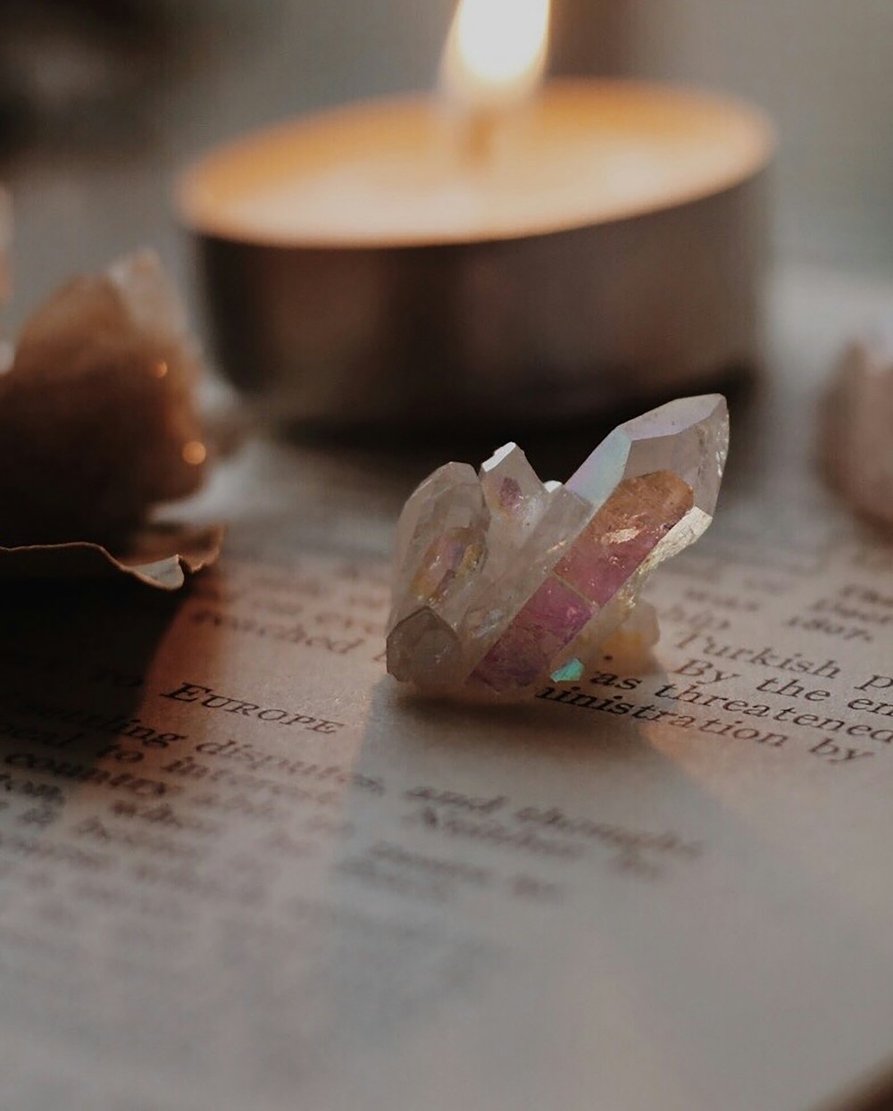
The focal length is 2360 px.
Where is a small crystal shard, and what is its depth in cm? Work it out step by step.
Pixel: (550, 555)
Endpoints: (390, 658), (727, 435)
Apparent span = √((727 - 390)² + (658 - 435)²) = 404 px
Real span ≈ 2.2 cm
Distance = focal length · real span / apparent span = 2360 · 2.2 / 404 = 12.9 cm
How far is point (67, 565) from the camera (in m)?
0.136
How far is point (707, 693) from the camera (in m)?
0.133
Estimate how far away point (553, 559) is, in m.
0.127
